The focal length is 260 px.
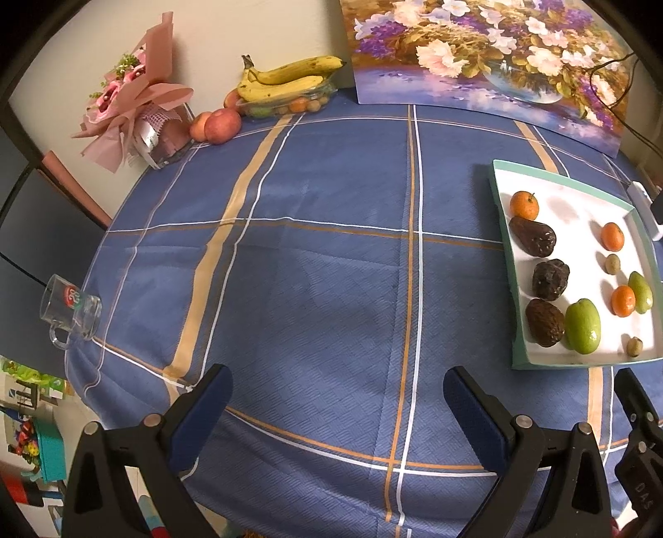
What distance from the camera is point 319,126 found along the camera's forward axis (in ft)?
1.141

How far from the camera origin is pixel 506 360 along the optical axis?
174mm

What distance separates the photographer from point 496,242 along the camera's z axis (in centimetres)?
21.7

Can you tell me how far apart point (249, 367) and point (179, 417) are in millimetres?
157

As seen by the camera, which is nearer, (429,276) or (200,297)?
(429,276)

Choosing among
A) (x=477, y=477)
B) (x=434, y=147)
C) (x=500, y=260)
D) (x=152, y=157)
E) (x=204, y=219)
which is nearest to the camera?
(x=477, y=477)

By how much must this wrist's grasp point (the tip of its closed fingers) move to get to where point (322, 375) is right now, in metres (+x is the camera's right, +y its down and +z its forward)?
(-0.010, 0.035, 0.070)

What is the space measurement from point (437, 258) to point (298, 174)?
0.204m

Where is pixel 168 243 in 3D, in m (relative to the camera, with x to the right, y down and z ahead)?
(-0.244, -0.068, 0.309)

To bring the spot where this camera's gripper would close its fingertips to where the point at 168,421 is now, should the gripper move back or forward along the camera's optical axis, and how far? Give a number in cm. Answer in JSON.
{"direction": "back", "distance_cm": 7.1}

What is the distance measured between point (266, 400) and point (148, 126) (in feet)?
1.640

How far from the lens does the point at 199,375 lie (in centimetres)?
22.0

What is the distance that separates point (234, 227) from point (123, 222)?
0.347 m

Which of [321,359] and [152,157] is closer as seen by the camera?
[321,359]

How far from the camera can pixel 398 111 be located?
1.100ft

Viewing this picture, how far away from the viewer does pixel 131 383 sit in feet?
0.750

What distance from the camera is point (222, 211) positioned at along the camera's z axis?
0.306 metres

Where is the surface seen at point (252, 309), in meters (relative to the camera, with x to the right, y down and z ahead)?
(-0.080, 0.019, 0.238)

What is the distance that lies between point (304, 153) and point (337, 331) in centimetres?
25.5

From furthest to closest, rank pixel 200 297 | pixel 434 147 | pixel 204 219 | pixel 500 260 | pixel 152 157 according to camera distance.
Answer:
1. pixel 152 157
2. pixel 204 219
3. pixel 434 147
4. pixel 200 297
5. pixel 500 260

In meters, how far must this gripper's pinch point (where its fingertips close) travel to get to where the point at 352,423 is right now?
0.086

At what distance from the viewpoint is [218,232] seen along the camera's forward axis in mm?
291

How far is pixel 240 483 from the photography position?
0.550 feet

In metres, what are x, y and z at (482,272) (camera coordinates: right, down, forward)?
(0.138, -0.017, 0.209)

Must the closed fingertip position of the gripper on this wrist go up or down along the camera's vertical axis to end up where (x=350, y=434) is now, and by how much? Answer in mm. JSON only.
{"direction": "down", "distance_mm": 78}

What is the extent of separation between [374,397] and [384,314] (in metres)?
0.070
